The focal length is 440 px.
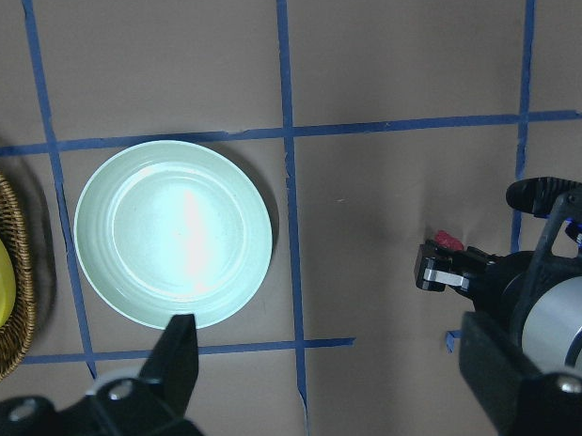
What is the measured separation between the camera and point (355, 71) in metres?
0.43

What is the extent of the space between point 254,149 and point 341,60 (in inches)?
4.81

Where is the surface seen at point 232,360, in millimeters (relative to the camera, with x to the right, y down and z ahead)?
(-66, 162, 500)

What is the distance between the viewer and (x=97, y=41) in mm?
421

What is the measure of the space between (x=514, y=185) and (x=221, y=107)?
27.4 cm

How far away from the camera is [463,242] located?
472 millimetres

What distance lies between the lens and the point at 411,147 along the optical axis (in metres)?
0.45

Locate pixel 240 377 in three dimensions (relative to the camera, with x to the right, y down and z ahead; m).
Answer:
(-0.058, 0.183, 0.506)

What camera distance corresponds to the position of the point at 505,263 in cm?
32.2

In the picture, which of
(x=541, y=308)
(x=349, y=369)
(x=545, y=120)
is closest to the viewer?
(x=541, y=308)

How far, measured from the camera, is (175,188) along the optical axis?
448mm

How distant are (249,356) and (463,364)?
38.8 cm

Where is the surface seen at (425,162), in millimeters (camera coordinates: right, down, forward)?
(139, -58, 451)

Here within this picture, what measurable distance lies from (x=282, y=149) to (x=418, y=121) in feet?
0.46

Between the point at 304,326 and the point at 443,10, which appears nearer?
the point at 443,10

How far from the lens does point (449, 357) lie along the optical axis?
0.51 meters

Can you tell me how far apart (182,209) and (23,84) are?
19.4 cm

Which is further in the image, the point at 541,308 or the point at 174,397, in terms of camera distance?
the point at 541,308

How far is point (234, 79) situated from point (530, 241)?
35.7 cm

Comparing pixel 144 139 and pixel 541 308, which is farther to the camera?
pixel 144 139

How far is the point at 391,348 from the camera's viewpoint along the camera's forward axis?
1.642 feet

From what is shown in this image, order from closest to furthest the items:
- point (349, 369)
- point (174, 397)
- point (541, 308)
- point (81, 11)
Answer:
point (174, 397)
point (541, 308)
point (81, 11)
point (349, 369)

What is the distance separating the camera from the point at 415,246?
1.549 feet
